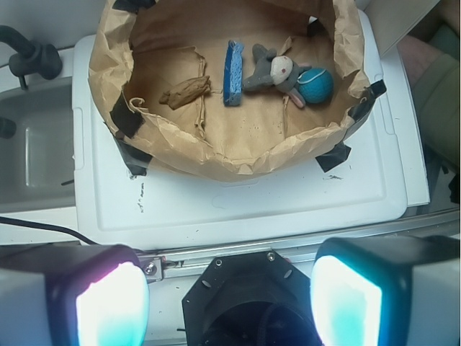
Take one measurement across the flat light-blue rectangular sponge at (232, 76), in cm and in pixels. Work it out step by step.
Physical size ≈ 7.8 cm
Edge pixels: (231, 105), (235, 41)
Apparent size = √((235 - 231)² + (105 - 41)²) = 64 px
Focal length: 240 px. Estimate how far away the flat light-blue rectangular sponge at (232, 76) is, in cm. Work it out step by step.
Depth = focal length × physical size / apparent size = 240 × 7.8 / 64 = 29.2 cm
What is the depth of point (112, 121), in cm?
18.5
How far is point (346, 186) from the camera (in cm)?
29.5
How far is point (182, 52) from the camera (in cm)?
30.5
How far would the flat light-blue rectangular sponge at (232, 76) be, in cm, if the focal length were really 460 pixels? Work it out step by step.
Depth = focal length × physical size / apparent size = 460 × 7.8 / 64 = 56.1 cm
